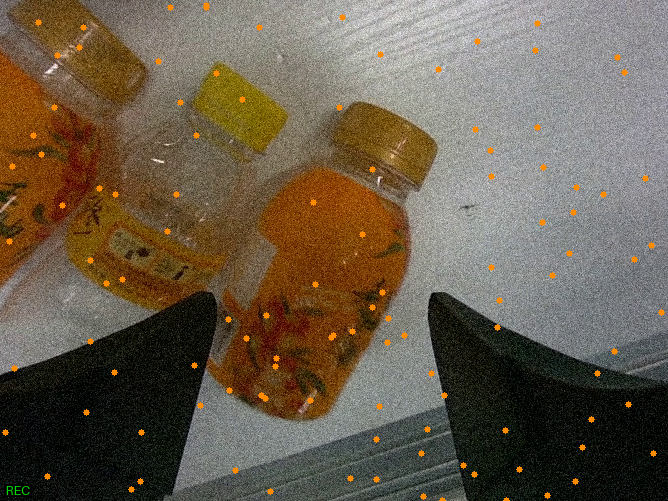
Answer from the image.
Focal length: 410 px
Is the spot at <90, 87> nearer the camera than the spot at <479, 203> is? yes
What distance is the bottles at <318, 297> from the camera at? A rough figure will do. 135mm
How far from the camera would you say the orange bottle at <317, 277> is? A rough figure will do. 134mm
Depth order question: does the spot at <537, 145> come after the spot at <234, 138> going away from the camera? yes
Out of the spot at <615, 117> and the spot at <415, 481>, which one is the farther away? the spot at <415, 481>
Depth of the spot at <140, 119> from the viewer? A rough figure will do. 168mm
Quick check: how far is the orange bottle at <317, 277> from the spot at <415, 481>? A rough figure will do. 203mm
